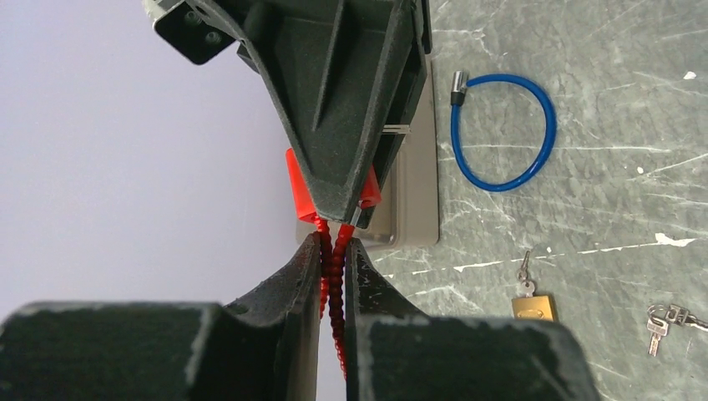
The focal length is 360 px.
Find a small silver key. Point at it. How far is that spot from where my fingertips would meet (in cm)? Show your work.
Where the fingertips would meet: pixel (338, 245), depth: about 14.9 cm
Small silver key: pixel (657, 325), depth: about 37.5 cm
Forward = object depth - fingertip depth = 37.5 - 14.9 = 22.6 cm
Right of the fingertips: about 32.7 cm
Down from the fingertips: about 11.2 cm
Straight-line distance = sqrt(forward^2 + right^2 + down^2) = sqrt(22.6^2 + 32.7^2 + 11.2^2) = 41.3 cm
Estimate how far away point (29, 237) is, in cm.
56.3
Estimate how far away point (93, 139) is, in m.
0.63
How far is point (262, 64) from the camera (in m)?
0.14
